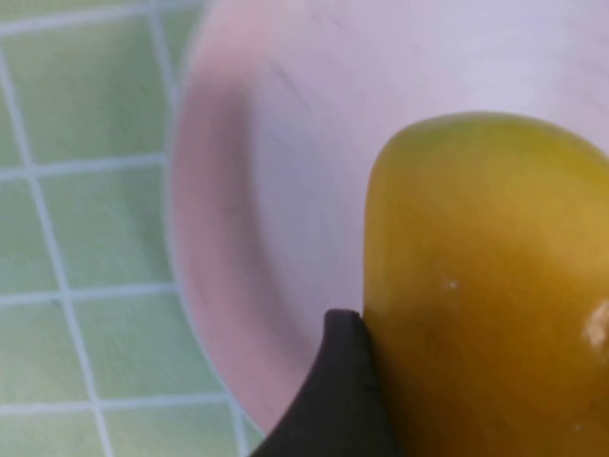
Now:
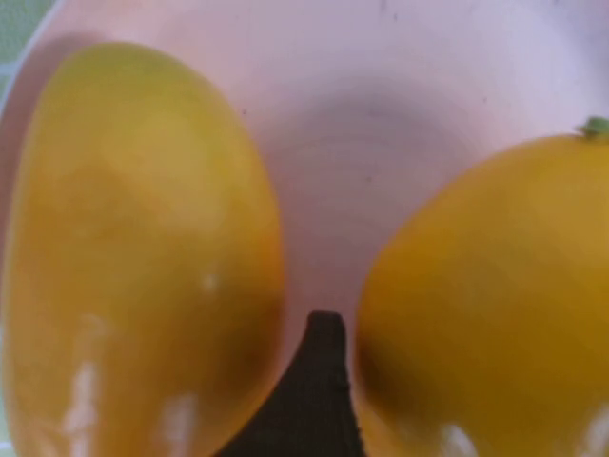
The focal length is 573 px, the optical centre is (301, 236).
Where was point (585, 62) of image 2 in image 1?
out of view
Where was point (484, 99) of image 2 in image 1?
out of view
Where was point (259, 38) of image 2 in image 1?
out of view
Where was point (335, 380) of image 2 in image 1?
on the gripper
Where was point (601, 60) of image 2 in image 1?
out of view
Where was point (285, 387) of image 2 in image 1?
on the gripper
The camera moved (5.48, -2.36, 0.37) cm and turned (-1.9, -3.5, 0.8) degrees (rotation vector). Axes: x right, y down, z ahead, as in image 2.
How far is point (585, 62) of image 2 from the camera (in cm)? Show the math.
Same point in image 1: out of view, so can't triangulate
Estimated depth ≈ 13.4 cm
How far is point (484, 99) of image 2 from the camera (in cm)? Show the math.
Same point in image 1: out of view, so can't triangulate
Estimated depth ≈ 14.1 cm
